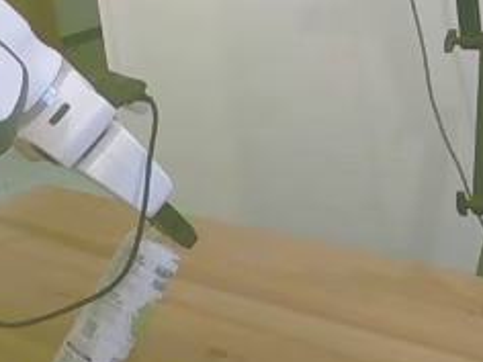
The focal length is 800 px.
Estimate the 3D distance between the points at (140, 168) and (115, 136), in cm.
3.3
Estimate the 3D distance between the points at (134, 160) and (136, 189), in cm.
2.4
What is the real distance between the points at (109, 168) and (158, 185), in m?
0.045
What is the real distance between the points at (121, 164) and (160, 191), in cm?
4.1
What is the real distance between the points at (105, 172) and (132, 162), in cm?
2.3
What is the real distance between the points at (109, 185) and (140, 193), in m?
0.027
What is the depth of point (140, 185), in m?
0.652
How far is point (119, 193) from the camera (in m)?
0.647
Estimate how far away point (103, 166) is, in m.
0.642
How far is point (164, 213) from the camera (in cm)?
75.0
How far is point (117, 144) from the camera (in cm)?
64.6
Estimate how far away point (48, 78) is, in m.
0.667
